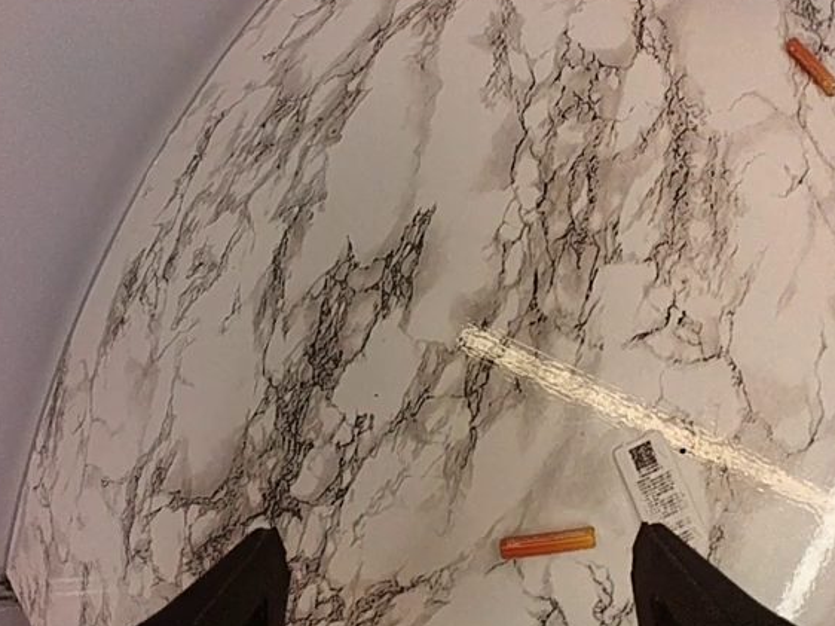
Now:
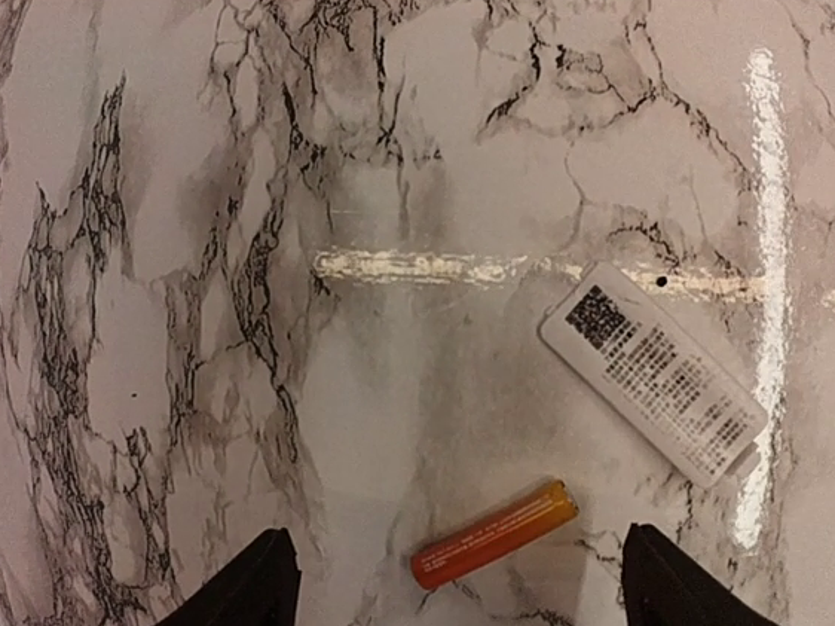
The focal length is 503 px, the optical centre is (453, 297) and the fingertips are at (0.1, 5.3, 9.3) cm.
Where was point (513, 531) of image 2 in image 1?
[559, 543]
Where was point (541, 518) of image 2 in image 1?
[576, 541]
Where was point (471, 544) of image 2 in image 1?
[536, 540]
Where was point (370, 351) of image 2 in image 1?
[529, 429]
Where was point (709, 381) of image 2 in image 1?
[684, 507]
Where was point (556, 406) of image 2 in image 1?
[606, 491]
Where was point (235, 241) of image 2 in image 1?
[479, 343]
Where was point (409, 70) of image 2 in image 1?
[604, 294]
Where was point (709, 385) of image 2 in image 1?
[683, 509]
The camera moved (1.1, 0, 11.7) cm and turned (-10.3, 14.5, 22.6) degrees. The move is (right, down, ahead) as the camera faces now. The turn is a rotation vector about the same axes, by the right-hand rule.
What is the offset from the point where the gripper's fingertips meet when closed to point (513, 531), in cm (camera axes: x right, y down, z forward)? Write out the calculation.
Match in image 1: (559, 543)
Lens distortion: too large to triangulate
Estimated depth ≈ 10.8 cm
Right of the camera ≈ 1.4 cm
Down from the camera ≈ 5.4 cm
From the fingertips = (right, down, depth) - fingertips = (1.4, 5.4, 10.8) - (0.1, 5.3, 9.3) = (1.3, 0.1, 1.5) cm
Between the fingers? maybe
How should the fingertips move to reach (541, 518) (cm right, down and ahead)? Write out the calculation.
Match in image 1: (576, 541)
Lens distortion: too large to triangulate
Estimated depth ≈ 10.8 cm
Right of the camera ≈ 2.1 cm
Down from the camera ≈ 5.1 cm
From the fingertips = (right, down, depth) - fingertips = (2.1, 5.1, 10.8) - (0.1, 5.3, 9.3) = (2.0, -0.2, 1.5) cm
Between the fingers? maybe
